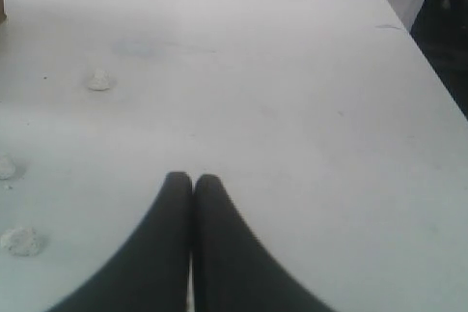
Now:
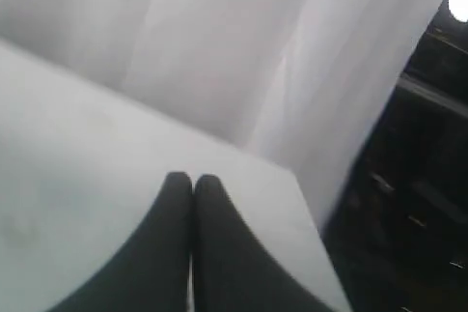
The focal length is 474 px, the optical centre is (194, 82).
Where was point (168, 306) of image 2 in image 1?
on the gripper
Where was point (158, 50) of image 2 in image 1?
out of view
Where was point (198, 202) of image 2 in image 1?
on the gripper
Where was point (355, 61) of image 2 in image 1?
out of view
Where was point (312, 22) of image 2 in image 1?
out of view
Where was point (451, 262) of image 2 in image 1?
out of view
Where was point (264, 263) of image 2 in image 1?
on the gripper
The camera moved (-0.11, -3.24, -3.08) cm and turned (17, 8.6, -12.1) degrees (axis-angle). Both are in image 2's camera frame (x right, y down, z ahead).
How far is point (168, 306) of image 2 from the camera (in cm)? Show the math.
In image 1: it moves with the camera, so can't triangulate
Depth by eye ≈ 6.5 cm
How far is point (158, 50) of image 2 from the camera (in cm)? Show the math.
In image 1: out of view, so can't triangulate
Depth by eye ≈ 76.9 cm
